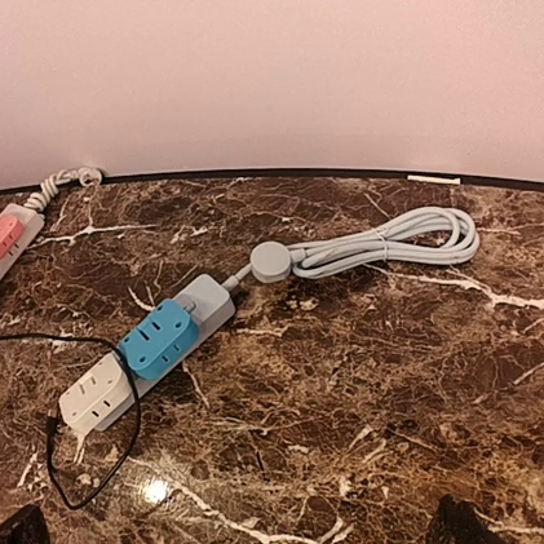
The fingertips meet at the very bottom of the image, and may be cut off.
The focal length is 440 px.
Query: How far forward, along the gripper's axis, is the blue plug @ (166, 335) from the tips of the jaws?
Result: Looks like 9.7 inches.
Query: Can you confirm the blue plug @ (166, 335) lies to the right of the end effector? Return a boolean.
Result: false
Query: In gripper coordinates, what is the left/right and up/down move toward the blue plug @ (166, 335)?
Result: The gripper should go 2.3 inches left and 3.2 inches down.
